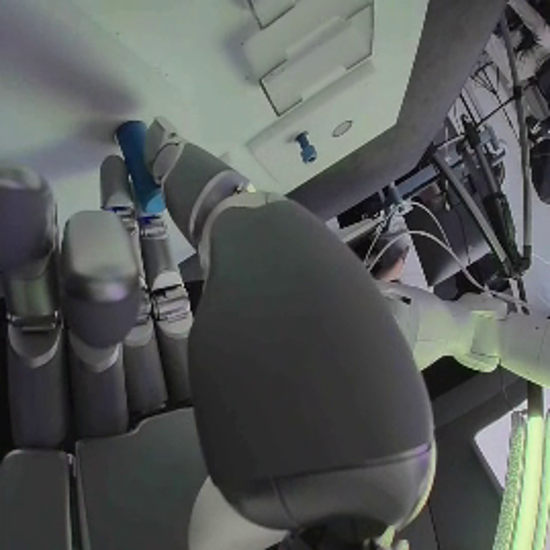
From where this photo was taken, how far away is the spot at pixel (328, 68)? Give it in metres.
roughly 0.141 m

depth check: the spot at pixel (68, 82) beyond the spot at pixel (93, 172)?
no

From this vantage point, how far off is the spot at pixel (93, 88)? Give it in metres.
roughly 0.092 m

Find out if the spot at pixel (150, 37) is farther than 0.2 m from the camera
no

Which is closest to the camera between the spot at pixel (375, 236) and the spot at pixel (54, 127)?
the spot at pixel (54, 127)

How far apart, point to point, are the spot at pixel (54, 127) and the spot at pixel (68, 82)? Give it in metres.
roughly 0.025 m

